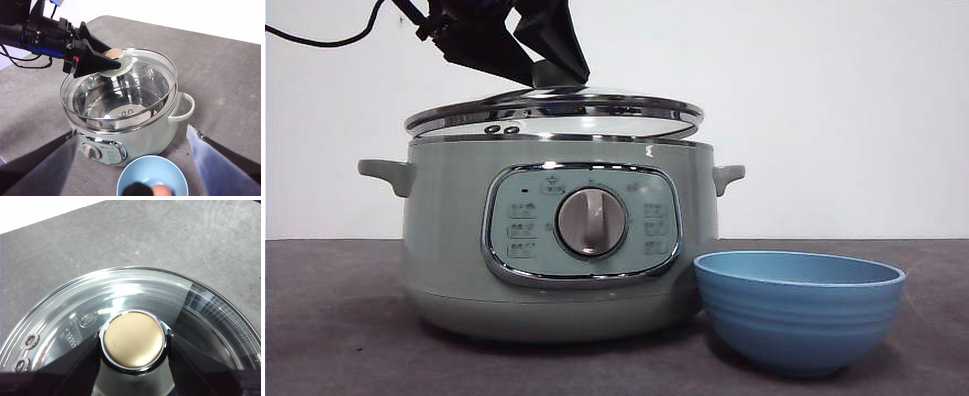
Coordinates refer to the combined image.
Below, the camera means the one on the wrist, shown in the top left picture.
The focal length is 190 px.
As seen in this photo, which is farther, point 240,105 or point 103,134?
point 240,105

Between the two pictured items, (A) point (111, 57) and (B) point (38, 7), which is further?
(A) point (111, 57)

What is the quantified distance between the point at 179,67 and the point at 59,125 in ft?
1.37

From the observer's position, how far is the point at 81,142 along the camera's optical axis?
0.35 m

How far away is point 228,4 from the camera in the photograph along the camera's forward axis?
25.16 inches

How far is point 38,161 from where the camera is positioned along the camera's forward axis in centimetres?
8.6

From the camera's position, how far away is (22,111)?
23.02 inches

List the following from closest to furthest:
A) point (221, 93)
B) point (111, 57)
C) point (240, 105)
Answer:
point (111, 57) < point (240, 105) < point (221, 93)

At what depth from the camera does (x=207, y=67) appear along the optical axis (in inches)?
24.04

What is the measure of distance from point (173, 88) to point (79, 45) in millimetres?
187

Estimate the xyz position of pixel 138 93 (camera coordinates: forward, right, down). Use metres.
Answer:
(0.482, 0.021, -0.012)

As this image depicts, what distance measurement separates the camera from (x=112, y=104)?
0.49 meters

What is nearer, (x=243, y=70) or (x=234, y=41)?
(x=243, y=70)

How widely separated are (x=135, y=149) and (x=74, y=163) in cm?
17.5

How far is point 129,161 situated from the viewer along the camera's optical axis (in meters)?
0.36

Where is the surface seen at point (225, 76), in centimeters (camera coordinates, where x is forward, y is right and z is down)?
(56.8, 28.9, -6.5)

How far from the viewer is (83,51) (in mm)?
306

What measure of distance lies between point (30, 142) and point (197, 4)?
0.72 metres

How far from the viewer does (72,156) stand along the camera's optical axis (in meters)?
0.12

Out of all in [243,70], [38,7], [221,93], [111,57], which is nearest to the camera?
[38,7]

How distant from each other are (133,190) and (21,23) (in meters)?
0.33

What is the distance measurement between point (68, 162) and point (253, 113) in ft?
1.60

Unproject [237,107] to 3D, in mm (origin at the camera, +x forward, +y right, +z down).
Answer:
(481, 274, 25)
